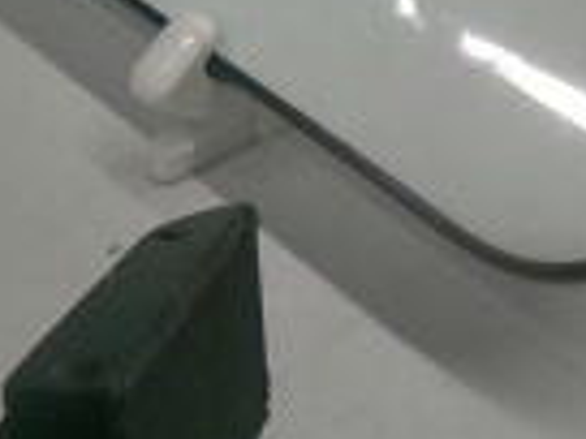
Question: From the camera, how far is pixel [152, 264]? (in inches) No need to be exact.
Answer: Close to 4 in.

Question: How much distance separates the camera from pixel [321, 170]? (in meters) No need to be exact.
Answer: Maybe 0.23 m.

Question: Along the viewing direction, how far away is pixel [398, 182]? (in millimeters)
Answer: It's roughly 187 mm from the lens.

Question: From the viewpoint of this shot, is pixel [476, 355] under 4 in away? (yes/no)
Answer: No.

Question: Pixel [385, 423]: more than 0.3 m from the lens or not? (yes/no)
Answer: No.

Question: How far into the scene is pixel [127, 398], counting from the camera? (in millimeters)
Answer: Approximately 70 mm.

